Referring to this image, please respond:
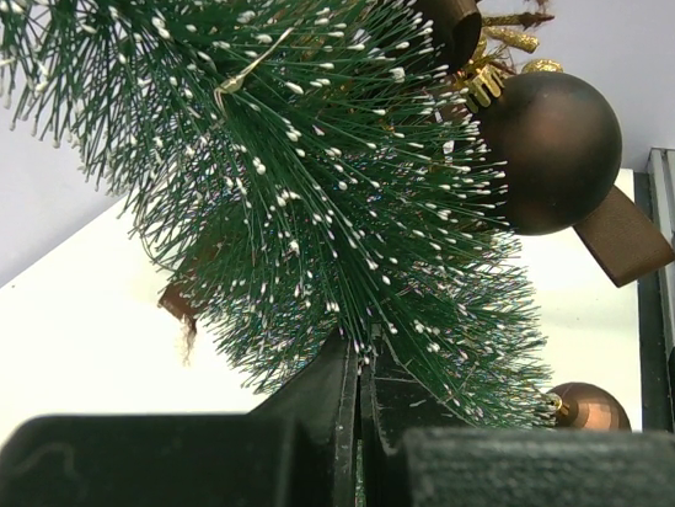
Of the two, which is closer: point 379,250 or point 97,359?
point 379,250

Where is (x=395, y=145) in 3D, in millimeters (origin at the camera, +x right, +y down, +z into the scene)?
(14, -25, 113)

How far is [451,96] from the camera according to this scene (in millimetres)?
121

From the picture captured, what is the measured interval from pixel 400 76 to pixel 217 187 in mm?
49

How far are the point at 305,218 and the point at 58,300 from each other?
561 millimetres

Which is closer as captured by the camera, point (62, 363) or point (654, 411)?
point (654, 411)

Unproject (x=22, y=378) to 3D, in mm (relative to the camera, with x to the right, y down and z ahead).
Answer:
(-311, 123, 477)

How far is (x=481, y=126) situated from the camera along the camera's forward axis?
135 mm

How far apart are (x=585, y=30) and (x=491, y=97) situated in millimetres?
621

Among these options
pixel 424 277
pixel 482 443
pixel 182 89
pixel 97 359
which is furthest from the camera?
pixel 97 359

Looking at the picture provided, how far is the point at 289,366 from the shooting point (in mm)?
138

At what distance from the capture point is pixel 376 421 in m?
0.072

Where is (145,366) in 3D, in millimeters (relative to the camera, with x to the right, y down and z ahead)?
(-187, 110, 470)

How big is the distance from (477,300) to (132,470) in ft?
0.406

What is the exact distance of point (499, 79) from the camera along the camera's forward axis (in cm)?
13.7

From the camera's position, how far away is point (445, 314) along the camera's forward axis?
0.132 meters

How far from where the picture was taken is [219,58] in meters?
0.097

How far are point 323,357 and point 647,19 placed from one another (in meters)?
0.701

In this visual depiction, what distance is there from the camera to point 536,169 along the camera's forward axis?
0.422 ft

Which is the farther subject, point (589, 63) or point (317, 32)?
point (589, 63)

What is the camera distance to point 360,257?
11.6 centimetres

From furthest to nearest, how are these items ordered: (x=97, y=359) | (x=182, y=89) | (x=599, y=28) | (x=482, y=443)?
(x=599, y=28), (x=97, y=359), (x=182, y=89), (x=482, y=443)

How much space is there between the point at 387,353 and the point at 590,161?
0.255 ft
